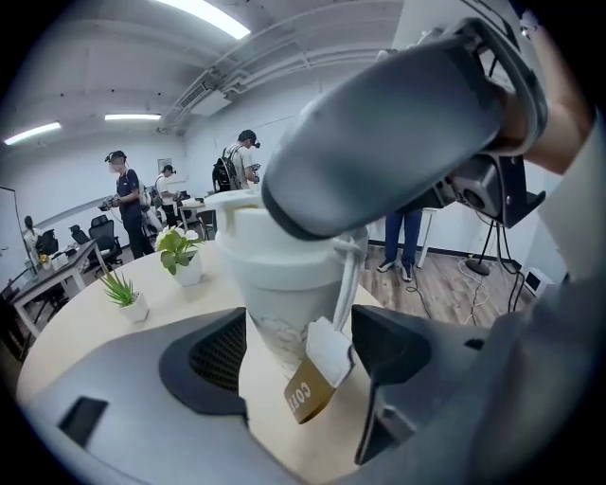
**Question:** What depth would a depth sensor at the camera report for the spot at (192, 224) (metres)? Reply in plain English.
**Answer:** I'd estimate 3.26 m.

**Question:** Depth-wise, the spot at (387, 242) or the spot at (178, 309): which comes first? Reply in plain English.
**Answer:** The spot at (178, 309), by the look of it.

**Question:** farther from camera: the spot at (188, 307) or the spot at (407, 236)? Reply in plain English.
**Answer:** That's the spot at (407, 236).

**Question:** camera distance: the spot at (408, 267) less than the spot at (184, 281)?
**Answer:** No.

